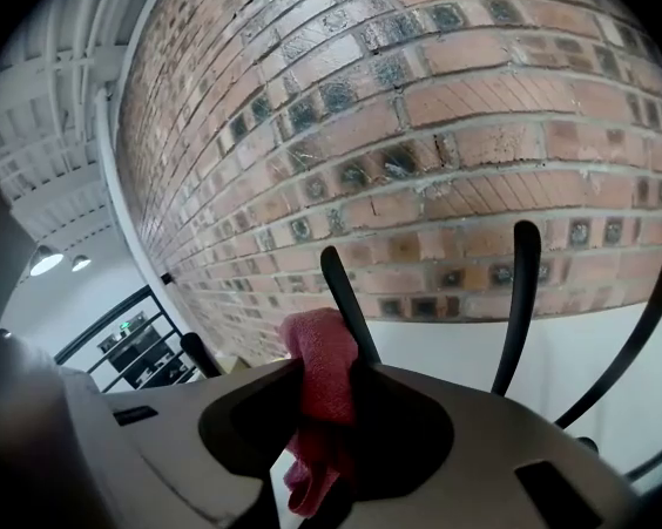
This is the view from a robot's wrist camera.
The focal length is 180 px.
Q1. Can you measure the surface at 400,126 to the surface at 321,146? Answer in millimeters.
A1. 122 millimeters

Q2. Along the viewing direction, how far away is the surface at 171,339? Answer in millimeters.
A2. 1113 millimeters

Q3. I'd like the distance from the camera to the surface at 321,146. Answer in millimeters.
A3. 250 millimeters

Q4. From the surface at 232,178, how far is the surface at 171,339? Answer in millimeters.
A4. 1566 millimeters

